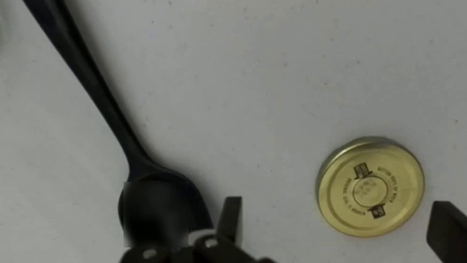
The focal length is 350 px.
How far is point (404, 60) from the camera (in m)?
0.196
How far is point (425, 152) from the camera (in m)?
0.218
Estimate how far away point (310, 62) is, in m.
0.195
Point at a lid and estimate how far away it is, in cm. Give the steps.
Position in the image: (370, 187)
Edge pixels: (315, 187), (424, 187)
Span in pixels = 424 - 315 = 109 px
Physical span ≈ 6.9 cm
Depth = focal length × physical span / span in pixels = 350 × 6.9 / 109 = 22.2 cm
